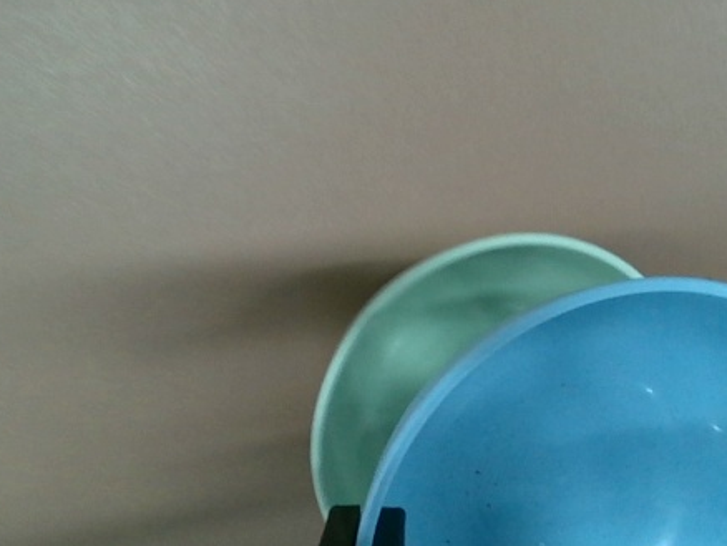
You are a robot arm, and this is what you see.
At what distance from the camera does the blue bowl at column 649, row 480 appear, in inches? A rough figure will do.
Looks like 7 inches.
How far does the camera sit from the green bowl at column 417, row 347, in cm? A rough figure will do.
I'd say 24 centimetres.
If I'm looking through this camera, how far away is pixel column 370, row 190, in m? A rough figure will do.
Somewhere near 0.25 metres.
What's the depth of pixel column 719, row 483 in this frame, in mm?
The depth is 159 millimetres.
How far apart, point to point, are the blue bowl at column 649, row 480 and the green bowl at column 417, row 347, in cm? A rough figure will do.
9 centimetres
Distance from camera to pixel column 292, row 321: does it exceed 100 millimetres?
Yes.
